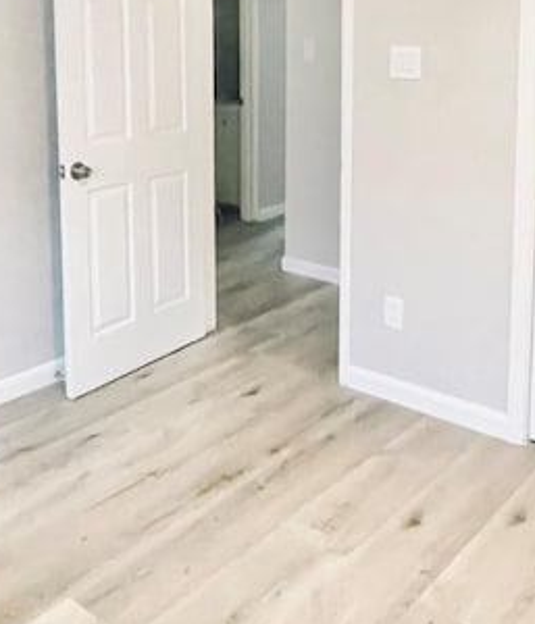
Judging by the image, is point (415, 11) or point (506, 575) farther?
point (415, 11)

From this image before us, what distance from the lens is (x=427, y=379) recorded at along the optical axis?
10.9ft

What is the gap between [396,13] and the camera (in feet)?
9.98

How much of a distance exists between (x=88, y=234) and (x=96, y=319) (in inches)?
13.8

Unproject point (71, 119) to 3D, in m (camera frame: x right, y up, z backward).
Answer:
(-0.74, 0.73, -3.20)

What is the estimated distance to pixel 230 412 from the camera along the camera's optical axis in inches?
131

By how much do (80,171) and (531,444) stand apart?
1911 millimetres

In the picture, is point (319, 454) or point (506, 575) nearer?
point (506, 575)

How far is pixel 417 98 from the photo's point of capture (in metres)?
3.07

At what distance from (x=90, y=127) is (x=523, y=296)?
1704 mm

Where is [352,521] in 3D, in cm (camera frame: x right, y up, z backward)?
(25, -61, -263)

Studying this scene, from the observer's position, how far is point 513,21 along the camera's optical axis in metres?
2.78

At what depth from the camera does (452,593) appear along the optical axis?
231 cm

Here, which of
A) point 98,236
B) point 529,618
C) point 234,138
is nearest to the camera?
point 529,618

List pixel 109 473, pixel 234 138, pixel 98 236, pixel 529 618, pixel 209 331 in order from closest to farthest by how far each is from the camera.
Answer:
pixel 529 618 < pixel 109 473 < pixel 98 236 < pixel 209 331 < pixel 234 138

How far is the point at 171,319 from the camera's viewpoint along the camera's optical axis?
3.84m

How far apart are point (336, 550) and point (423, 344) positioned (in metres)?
1.05

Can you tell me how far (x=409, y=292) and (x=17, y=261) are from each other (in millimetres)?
1510

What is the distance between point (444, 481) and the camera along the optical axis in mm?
2858

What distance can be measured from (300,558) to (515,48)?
1726mm

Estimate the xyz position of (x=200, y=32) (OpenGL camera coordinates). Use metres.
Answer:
(-0.29, 1.22, -3.68)

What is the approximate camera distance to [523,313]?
2.99 meters
